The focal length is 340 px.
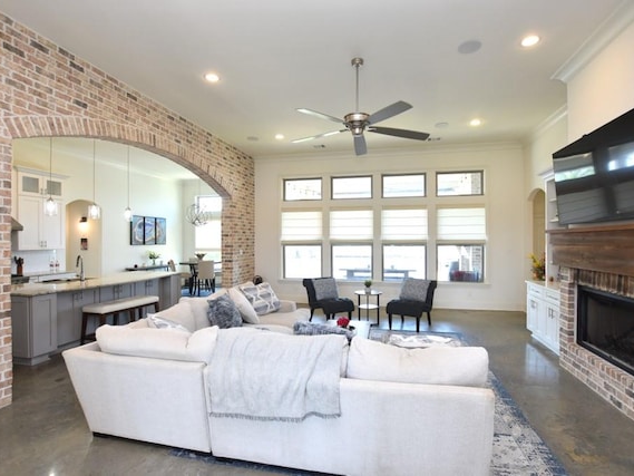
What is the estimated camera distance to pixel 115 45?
3.50 m

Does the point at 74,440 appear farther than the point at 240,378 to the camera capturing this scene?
Yes

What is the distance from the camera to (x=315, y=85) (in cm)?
433

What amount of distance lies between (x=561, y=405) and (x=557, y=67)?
3609mm

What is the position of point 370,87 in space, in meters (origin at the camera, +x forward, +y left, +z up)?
(4.36, -0.69, 1.93)

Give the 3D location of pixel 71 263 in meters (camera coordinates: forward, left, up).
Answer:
(8.10, 5.72, -0.60)

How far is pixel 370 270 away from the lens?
760cm

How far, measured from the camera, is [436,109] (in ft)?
16.8

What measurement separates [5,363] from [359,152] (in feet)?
13.7

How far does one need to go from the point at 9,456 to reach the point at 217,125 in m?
4.89

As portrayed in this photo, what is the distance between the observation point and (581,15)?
2.96 meters

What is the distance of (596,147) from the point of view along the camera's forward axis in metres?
3.12

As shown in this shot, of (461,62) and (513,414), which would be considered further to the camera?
(461,62)

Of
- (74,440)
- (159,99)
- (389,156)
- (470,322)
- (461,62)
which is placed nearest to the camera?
(74,440)

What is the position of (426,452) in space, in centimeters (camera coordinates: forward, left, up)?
(194, -63, -122)

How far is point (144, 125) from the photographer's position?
4634 mm

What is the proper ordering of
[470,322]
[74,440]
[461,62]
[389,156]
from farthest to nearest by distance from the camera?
1. [389,156]
2. [470,322]
3. [461,62]
4. [74,440]

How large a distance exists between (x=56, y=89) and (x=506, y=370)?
5628 millimetres

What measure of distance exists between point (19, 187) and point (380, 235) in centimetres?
693

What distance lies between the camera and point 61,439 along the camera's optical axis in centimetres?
260

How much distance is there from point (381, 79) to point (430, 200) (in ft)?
11.9

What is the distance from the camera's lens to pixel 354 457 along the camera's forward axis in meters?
2.06
